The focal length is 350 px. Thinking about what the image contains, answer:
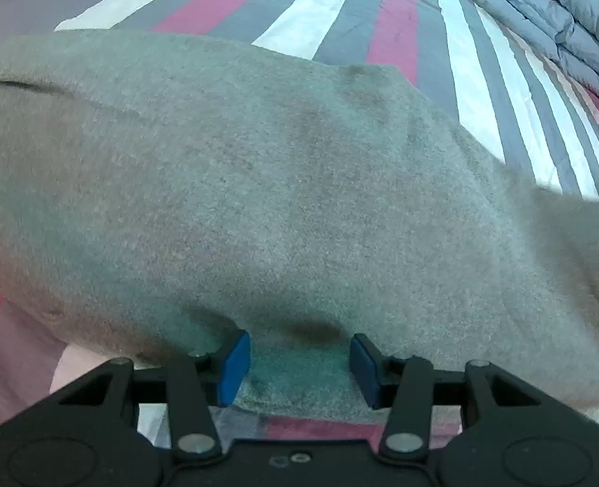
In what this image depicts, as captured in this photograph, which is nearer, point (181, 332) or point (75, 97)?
point (181, 332)

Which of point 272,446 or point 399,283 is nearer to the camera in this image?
point 272,446

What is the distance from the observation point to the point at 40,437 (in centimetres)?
5.0

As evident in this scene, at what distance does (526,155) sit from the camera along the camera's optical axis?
0.337 meters

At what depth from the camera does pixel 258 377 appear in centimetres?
15.1

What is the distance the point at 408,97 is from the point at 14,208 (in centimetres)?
28.6

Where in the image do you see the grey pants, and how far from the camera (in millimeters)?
(263, 193), 191 millimeters

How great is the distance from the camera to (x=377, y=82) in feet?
0.851

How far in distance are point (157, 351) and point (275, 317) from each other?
0.058 meters

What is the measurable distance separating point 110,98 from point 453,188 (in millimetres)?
234

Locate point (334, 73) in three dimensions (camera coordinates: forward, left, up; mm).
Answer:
(258, -27, 135)

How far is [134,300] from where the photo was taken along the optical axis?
15.1cm

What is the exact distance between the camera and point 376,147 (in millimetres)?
226

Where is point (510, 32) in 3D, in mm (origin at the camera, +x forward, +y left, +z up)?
(607, -485, 499)

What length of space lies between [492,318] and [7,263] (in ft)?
0.913

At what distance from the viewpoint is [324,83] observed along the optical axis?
249 mm

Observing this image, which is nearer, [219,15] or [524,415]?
[524,415]

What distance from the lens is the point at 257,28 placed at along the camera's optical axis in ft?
0.996
